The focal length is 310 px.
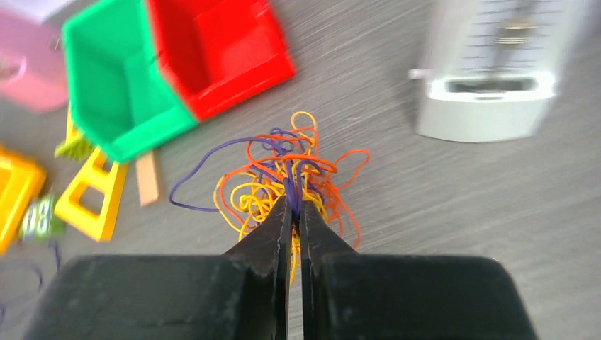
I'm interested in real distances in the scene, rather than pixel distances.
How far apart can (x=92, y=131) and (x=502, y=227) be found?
419mm

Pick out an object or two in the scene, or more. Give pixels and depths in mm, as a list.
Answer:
- white metronome (489, 99): 214 mm

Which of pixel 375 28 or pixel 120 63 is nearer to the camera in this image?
pixel 375 28

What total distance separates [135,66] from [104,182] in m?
0.166

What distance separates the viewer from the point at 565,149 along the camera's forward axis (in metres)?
0.248

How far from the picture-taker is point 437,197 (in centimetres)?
27.2

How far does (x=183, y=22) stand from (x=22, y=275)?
0.403 meters

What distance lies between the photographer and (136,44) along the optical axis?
0.411m

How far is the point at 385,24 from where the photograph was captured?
32.2cm

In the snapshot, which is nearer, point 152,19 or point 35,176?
point 152,19

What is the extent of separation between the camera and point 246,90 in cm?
32.0

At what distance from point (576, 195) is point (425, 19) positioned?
208 millimetres

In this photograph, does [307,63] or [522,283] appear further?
[307,63]

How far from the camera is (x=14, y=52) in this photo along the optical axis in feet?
1.301

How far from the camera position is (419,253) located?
0.874 feet

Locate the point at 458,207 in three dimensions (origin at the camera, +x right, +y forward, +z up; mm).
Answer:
(136, 265, -31)

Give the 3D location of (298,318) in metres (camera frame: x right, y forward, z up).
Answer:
(-0.004, 0.287, -0.139)

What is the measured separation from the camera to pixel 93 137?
338 mm
